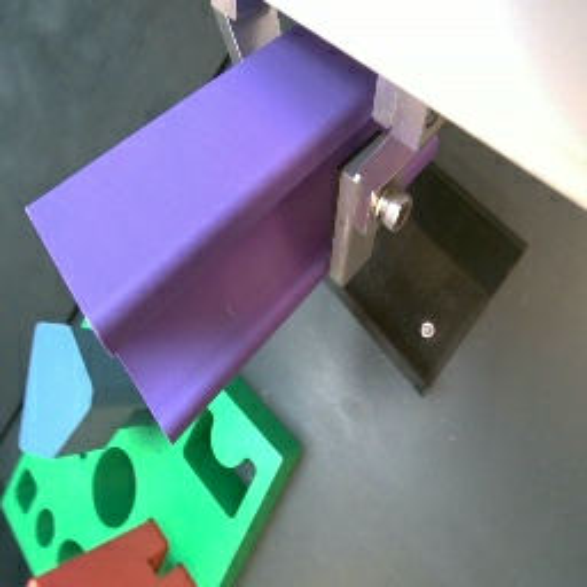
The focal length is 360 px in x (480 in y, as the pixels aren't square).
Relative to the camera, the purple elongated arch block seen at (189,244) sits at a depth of 89 mm.
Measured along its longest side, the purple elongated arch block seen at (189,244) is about 107 mm.
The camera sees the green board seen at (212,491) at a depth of 293 mm.
